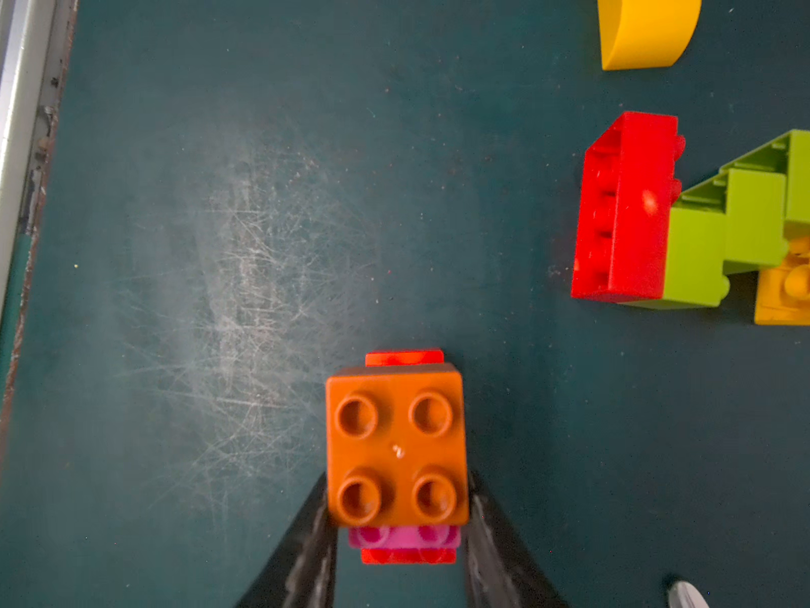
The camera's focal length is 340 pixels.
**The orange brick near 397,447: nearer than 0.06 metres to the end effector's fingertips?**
Yes.

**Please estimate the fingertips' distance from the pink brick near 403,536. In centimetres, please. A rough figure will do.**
1 centimetre.

